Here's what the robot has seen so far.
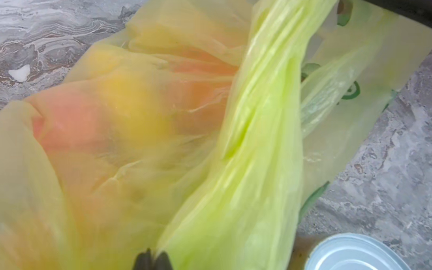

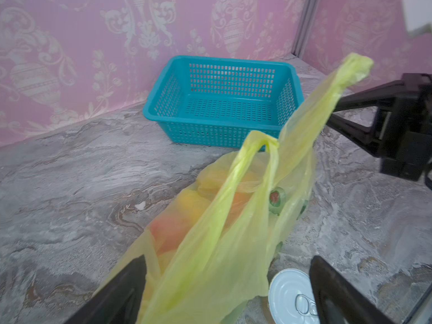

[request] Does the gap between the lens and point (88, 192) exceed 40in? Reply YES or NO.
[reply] NO
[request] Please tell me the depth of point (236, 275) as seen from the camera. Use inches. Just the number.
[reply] 6.5
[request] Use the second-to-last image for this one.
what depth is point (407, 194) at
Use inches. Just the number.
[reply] 11.3
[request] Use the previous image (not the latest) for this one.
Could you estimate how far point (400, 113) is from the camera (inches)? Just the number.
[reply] 12.5
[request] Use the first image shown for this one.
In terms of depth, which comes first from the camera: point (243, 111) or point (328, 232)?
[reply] point (243, 111)
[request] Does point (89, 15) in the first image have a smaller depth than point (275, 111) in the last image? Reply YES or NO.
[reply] YES
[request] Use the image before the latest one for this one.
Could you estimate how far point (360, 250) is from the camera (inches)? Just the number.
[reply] 7.5
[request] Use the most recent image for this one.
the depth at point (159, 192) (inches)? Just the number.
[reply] 16.5
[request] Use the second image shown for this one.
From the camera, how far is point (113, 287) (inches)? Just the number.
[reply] 3.0
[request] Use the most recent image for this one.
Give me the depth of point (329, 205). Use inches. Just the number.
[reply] 15.1
